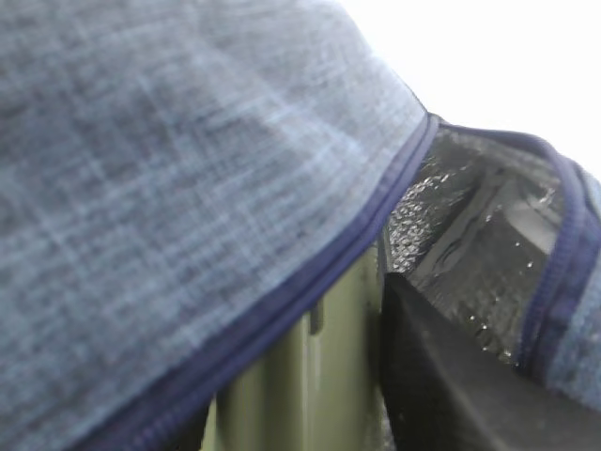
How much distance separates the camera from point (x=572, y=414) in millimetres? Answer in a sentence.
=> It's about 63 millimeters away.
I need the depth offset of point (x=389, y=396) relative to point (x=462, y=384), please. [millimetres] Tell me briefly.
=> About 34 millimeters further away.
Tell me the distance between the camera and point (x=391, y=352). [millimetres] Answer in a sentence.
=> It's 102 millimeters away.
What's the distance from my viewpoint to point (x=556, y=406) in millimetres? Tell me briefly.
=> Roughly 65 millimeters from the viewpoint.
